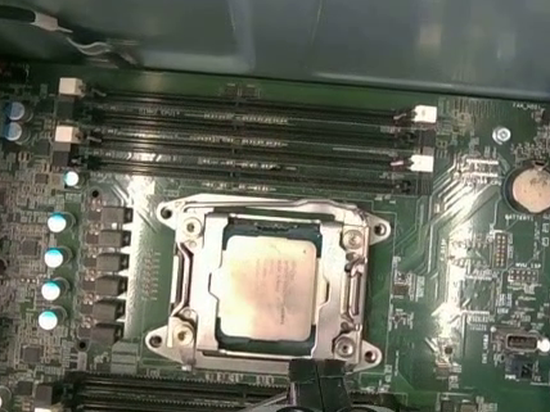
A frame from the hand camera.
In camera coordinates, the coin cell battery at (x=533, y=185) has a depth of 22.0 centimetres.
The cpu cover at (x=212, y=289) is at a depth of 21.9 centimetres.
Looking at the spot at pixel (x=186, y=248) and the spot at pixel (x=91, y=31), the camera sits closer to the spot at pixel (x=91, y=31).
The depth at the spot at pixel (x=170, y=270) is 22.4 centimetres.
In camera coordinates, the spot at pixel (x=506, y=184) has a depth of 22.5 centimetres.
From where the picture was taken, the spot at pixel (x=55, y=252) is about 21.6 centimetres away.
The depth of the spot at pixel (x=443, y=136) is 22.6 centimetres.
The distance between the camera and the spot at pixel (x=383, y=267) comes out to 22.5 centimetres.
